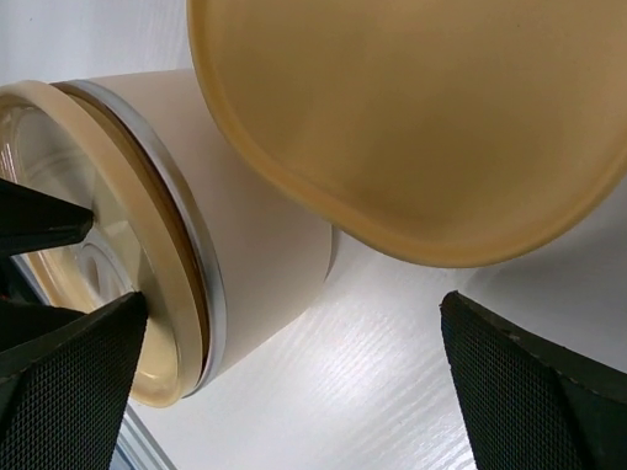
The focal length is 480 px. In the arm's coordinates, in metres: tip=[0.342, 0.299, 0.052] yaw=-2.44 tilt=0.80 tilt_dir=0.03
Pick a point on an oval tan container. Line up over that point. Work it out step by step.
Oval tan container: pixel (227, 260)
Spot straight below the gripper: (360, 255)
Error right in the image ≈ -0.008 m
Error up in the image ≈ 0.018 m
Image right, in the arm's axes = (cos(yaw), sin(yaw)) = (cos(-2.44), sin(-2.44)) = (-0.764, -0.645)
Image up, in the arm's axes = (-sin(yaw), cos(yaw)) = (0.645, -0.764)
Move = error right × image right + error up × image up = -0.008 × (-0.764, -0.645) + 0.018 × (0.645, -0.764) = (0.018, -0.009) m
Target = tip + move = (0.342, 0.299) + (0.018, -0.009) = (0.360, 0.290) m
Distance to move = √(0.018² + (-0.009)²) = 0.02012 m
Lined up before moving (within 0.02 m)? 0.02012 ≥ 0.02, so no
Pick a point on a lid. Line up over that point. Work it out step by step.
Lid: pixel (449, 92)
Spot straight below the gripper: (360, 255)
Error right in the image ≈ 0.047 m
Error up in the image ≈ 0.068 m
Image right, in the arm's axes = (cos(yaw), sin(yaw)) = (cos(-2.44), sin(-2.44)) = (-0.764, -0.645)
Image up, in the arm's axes = (-sin(yaw), cos(yaw)) = (0.645, -0.764)
Move = error right × image right + error up × image up = 0.047 × (-0.764, -0.645) + 0.068 × (0.645, -0.764) = (0.008, -0.082) m
Target = tip + move = (0.342, 0.299) + (0.008, -0.082) = (0.350, 0.217) m
Distance to move = √(0.008² + (-0.082)²) = 0.082 m
Lined up before moving (within 0.02 m)? 0.082 ≥ 0.02, so no
